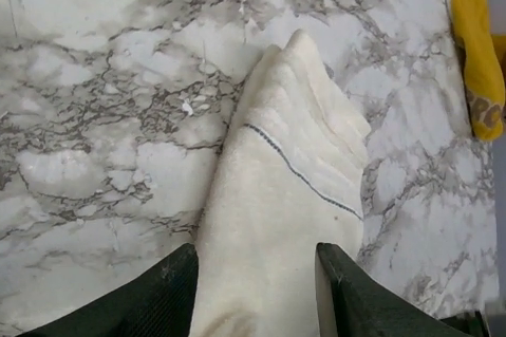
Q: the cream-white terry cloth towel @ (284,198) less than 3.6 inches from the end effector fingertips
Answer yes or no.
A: no
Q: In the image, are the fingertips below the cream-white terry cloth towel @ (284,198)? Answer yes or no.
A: yes
